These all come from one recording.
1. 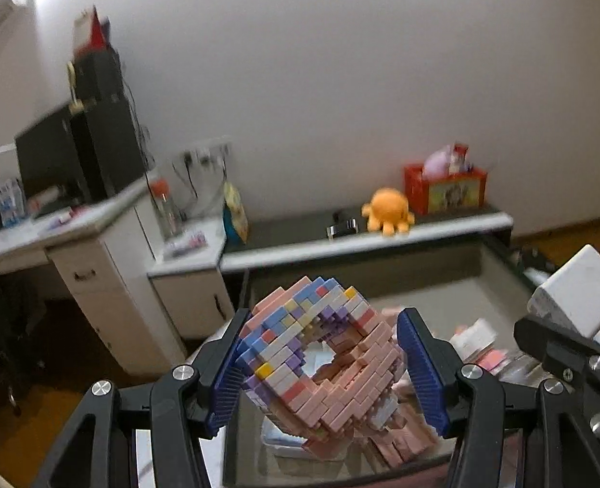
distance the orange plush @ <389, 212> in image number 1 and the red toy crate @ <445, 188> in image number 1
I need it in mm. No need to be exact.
285 mm

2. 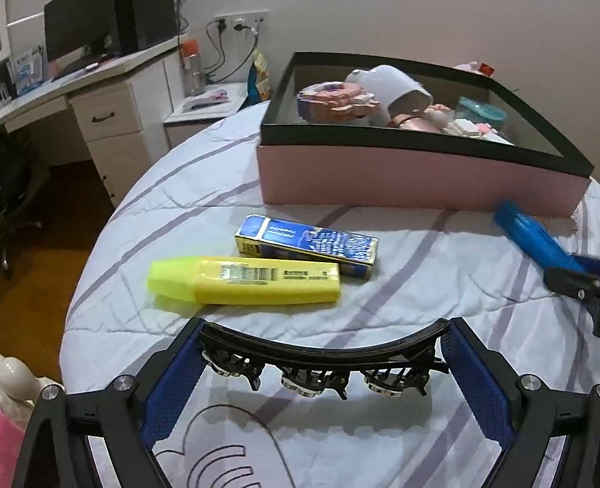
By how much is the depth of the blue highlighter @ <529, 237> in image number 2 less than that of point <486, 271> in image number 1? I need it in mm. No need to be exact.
133 mm

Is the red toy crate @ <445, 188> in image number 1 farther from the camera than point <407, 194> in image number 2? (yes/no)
Yes

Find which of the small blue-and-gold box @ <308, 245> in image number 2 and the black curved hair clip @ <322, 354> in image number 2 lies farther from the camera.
The small blue-and-gold box

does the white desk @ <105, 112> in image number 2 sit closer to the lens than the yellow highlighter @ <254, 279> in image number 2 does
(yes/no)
No

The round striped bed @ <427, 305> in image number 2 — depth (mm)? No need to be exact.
144 mm

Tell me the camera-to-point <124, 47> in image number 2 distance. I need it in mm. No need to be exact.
788 mm

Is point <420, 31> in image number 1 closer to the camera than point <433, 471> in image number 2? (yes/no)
No

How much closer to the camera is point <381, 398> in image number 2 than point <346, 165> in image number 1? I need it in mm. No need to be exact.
1131 mm

